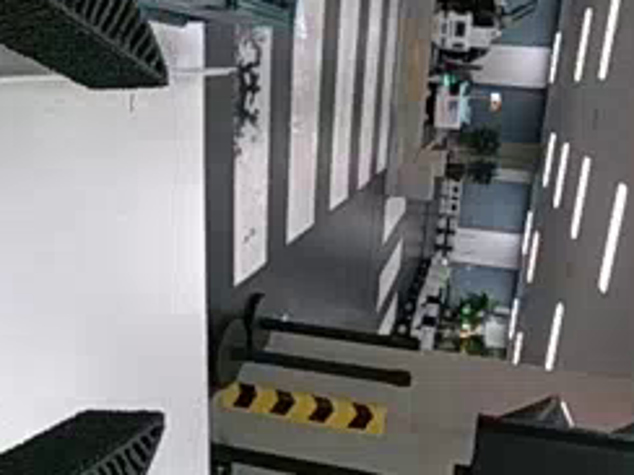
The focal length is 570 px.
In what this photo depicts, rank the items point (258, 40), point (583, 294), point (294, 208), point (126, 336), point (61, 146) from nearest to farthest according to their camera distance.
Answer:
1. point (61, 146)
2. point (126, 336)
3. point (258, 40)
4. point (294, 208)
5. point (583, 294)

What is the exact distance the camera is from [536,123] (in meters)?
14.24

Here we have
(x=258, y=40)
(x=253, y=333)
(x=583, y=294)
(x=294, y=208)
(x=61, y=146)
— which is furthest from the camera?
(x=583, y=294)

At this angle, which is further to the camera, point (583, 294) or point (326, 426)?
point (583, 294)

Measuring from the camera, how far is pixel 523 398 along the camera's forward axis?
2762mm

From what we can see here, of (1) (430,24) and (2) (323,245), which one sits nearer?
(2) (323,245)

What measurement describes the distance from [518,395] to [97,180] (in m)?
2.71

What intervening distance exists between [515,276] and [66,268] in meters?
15.57

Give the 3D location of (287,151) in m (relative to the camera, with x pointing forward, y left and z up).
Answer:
(3.220, 0.158, 0.482)

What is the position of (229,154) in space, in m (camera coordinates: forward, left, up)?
(2.533, 0.372, 0.364)

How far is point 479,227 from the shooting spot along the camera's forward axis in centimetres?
1511.9

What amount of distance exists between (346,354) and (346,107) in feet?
6.51

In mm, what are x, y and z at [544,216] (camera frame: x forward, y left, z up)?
(11677, -4893, 451)

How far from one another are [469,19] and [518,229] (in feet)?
25.08

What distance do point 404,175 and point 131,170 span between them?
6448 millimetres

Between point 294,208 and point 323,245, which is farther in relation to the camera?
point 323,245

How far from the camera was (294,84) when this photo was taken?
10.514 feet

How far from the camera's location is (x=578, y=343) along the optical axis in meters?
7.08

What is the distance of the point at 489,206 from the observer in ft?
49.11

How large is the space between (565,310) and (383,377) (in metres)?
6.62

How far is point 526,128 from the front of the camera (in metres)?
14.33

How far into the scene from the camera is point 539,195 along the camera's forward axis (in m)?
13.03

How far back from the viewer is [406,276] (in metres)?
10.21
